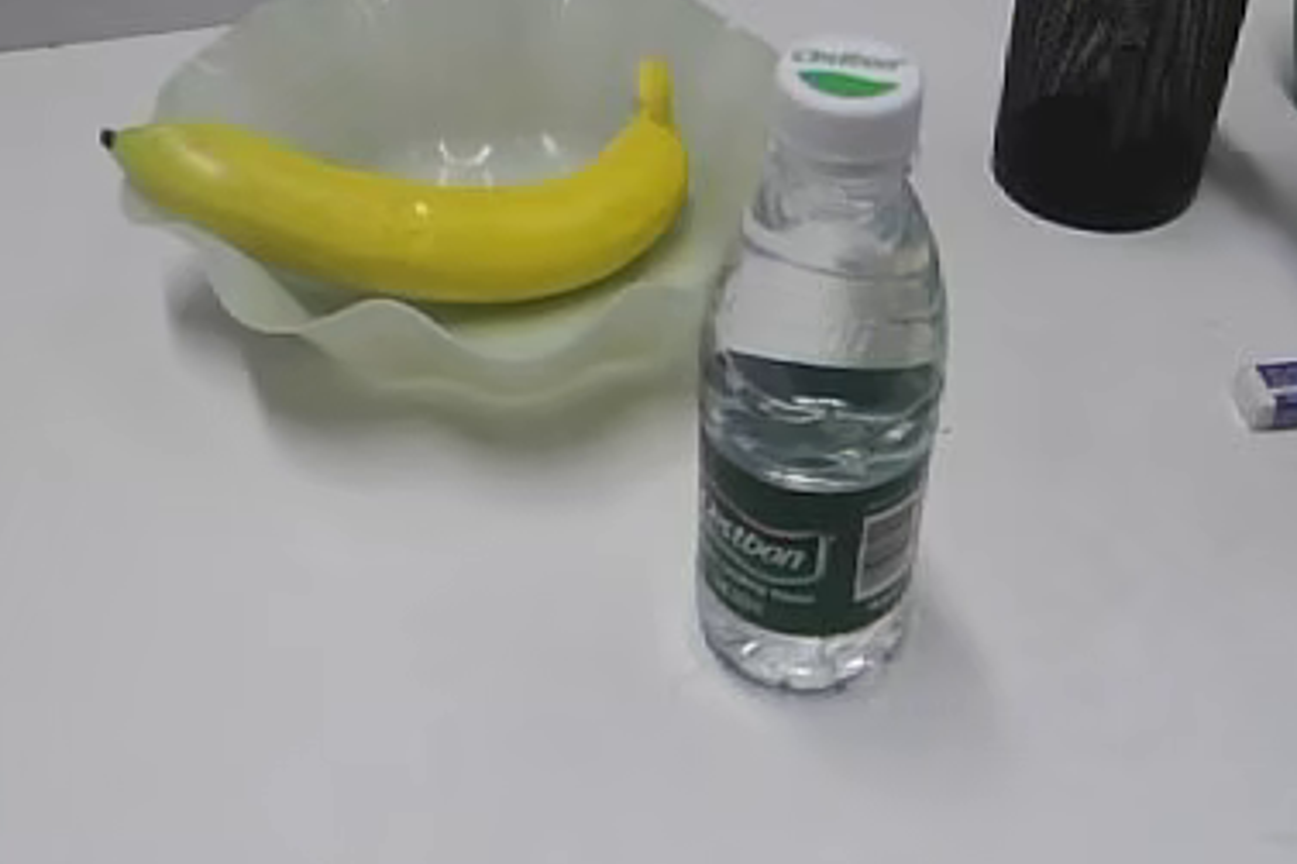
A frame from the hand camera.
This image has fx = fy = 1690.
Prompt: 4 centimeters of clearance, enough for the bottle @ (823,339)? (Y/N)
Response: N

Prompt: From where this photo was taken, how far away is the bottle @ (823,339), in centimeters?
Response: ~36.7 centimeters

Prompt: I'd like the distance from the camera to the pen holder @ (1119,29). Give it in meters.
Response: ~0.555 meters

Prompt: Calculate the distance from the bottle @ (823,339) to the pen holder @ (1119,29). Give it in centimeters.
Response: ~24.7 centimeters

